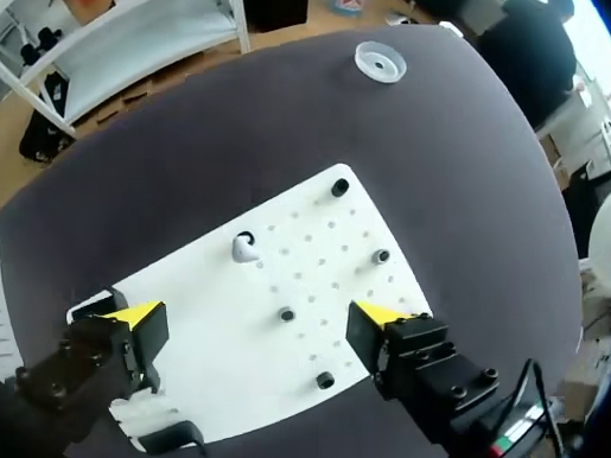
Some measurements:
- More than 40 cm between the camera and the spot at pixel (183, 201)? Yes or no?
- No
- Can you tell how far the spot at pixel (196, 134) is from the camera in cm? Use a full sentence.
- In camera coordinates, the spot at pixel (196, 134) has a depth of 20.1 cm.
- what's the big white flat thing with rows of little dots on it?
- it's a white board with small holes or dots and a few dark pegs on it.
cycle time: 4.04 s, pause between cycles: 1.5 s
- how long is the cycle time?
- 4.04 s
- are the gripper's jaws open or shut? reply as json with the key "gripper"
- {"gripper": "open"}
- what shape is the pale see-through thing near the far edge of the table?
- round, like a shallow disc
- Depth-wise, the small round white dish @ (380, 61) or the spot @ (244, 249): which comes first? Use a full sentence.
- From the camera's viewpoint, the closer of the small round white dish @ (380, 61) and the spot @ (244, 249) is the spot @ (244, 249).
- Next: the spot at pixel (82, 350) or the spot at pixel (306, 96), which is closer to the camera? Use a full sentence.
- Comparing the spot at pixel (82, 350) with the spot at pixel (306, 96), the nearer to the camera is the spot at pixel (82, 350).
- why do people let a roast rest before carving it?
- resting lets the juices settle back into the meat so fewer run out when it's cut.
